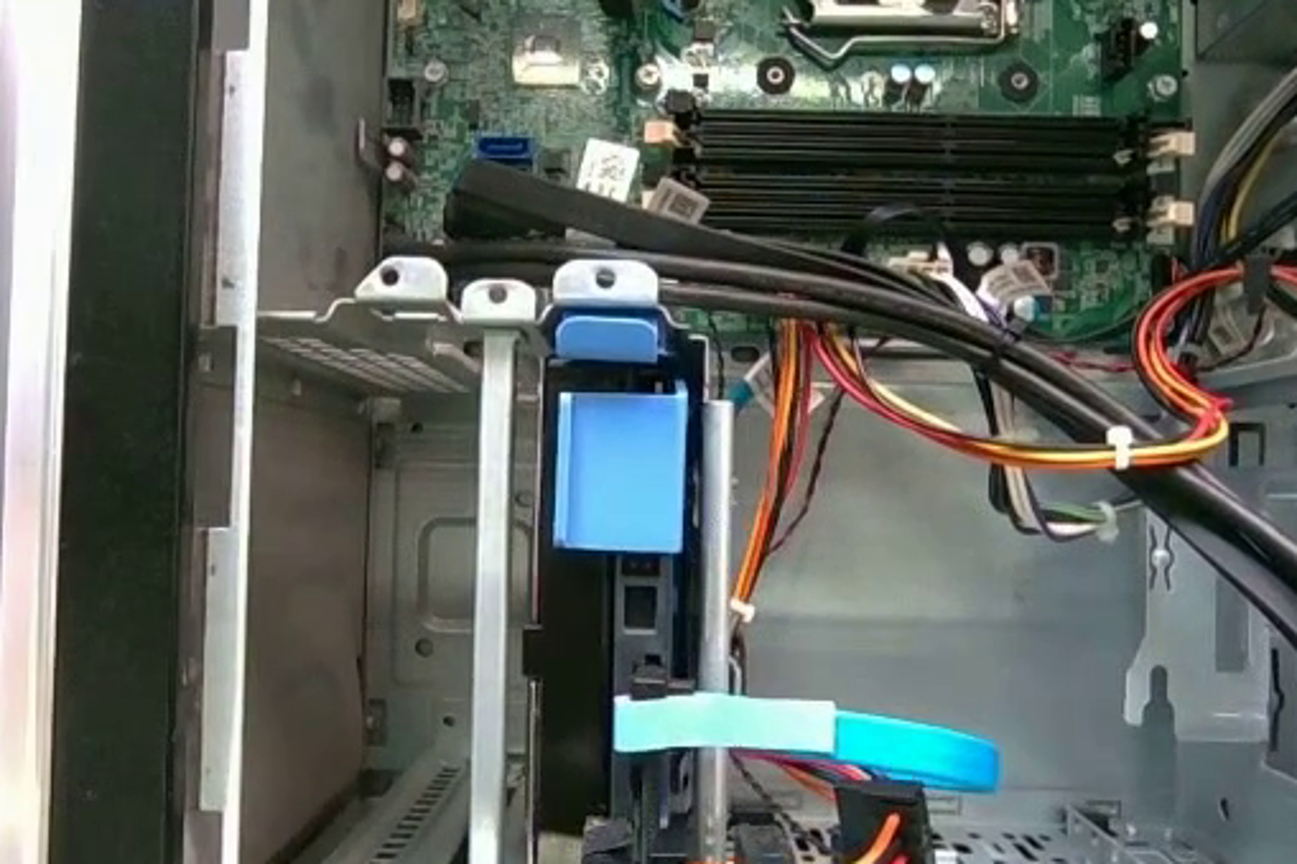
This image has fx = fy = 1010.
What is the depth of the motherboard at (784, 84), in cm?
31.0
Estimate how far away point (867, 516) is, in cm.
32.1
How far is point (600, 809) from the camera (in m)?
0.169
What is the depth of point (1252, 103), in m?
0.313
